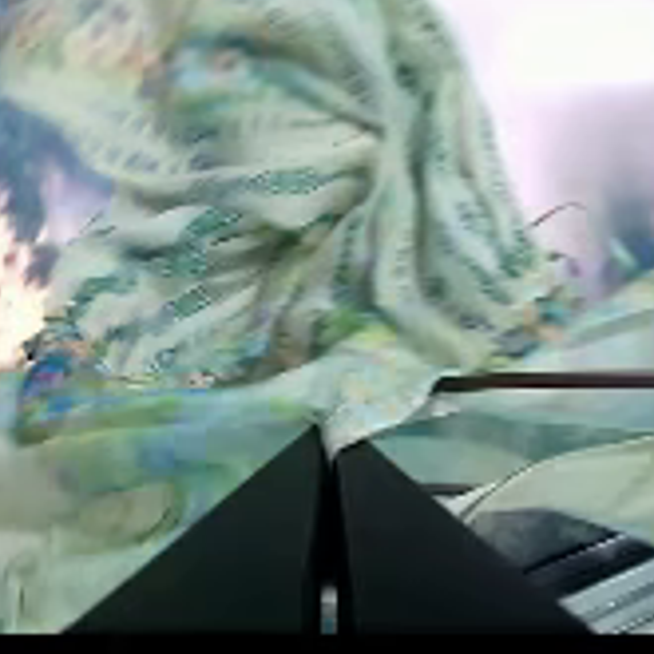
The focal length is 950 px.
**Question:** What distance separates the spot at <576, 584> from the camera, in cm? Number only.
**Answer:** 63.2

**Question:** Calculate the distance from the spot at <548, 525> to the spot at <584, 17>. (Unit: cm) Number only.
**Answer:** 34.5

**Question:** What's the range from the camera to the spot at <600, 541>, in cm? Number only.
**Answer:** 64.5

